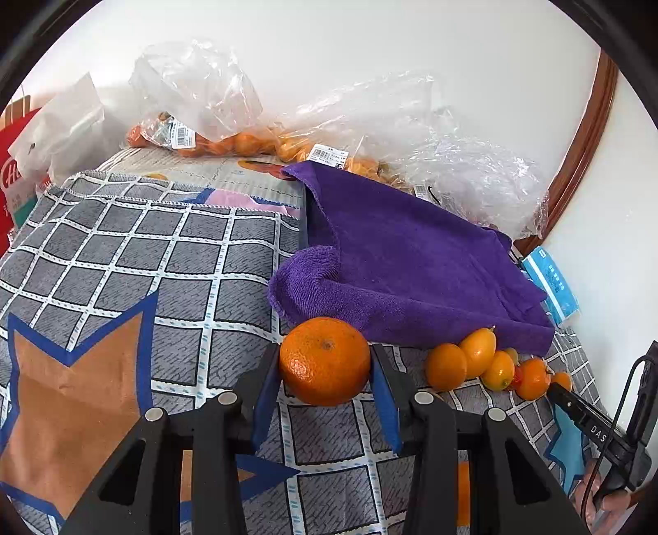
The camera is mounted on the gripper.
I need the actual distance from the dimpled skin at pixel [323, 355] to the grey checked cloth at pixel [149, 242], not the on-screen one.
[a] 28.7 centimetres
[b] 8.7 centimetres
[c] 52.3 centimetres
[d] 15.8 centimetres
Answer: [d]
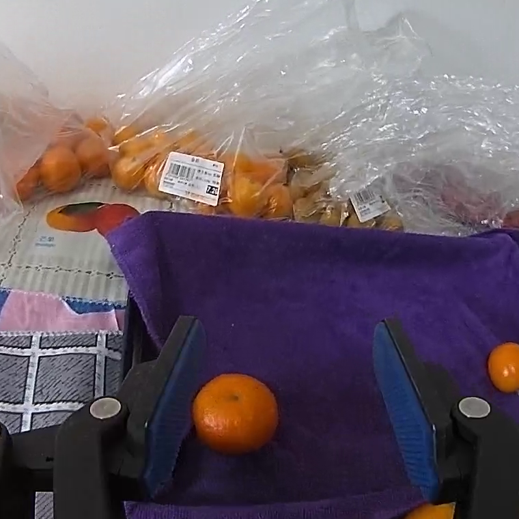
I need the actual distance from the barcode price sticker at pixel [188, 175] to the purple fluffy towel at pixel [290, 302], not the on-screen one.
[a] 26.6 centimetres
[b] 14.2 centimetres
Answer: [b]
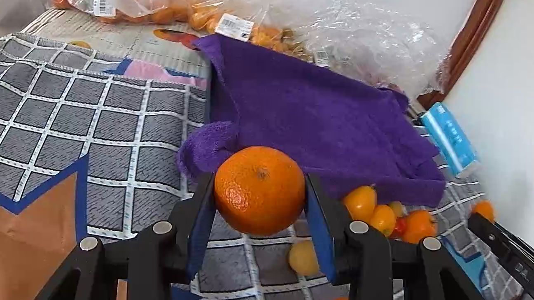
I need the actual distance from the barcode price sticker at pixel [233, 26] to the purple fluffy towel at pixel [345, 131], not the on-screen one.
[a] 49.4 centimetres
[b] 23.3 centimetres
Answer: [b]
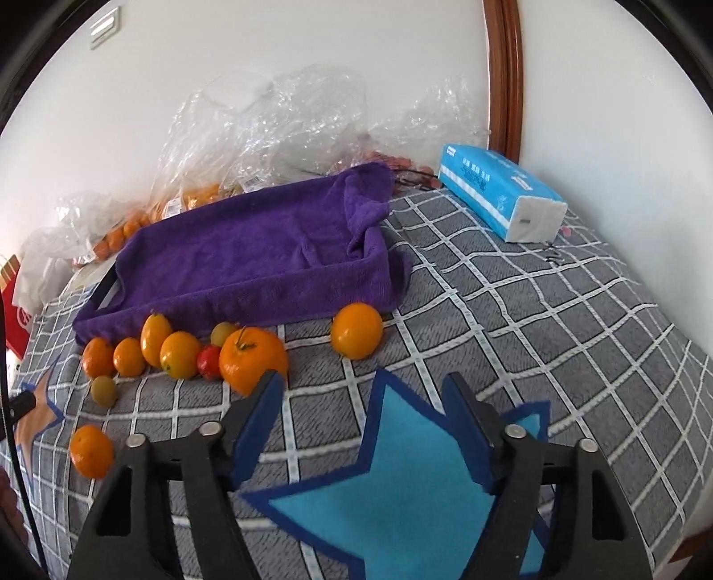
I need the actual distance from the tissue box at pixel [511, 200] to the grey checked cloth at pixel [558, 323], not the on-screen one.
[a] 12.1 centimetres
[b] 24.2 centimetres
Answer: [a]
